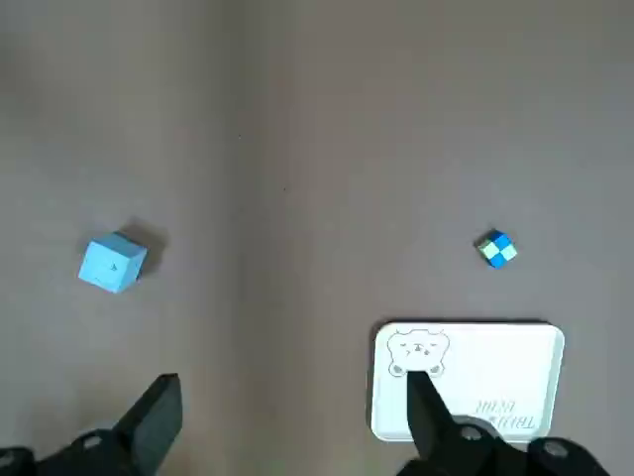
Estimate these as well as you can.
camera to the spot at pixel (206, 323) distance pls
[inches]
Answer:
Around 24.7 in
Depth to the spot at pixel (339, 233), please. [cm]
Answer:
Around 59.4 cm
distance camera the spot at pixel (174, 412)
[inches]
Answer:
Around 5.3 in
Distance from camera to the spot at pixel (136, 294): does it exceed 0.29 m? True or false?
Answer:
True
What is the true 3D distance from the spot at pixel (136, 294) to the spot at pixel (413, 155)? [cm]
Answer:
Around 48.7 cm
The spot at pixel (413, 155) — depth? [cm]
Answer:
Around 56.8 cm
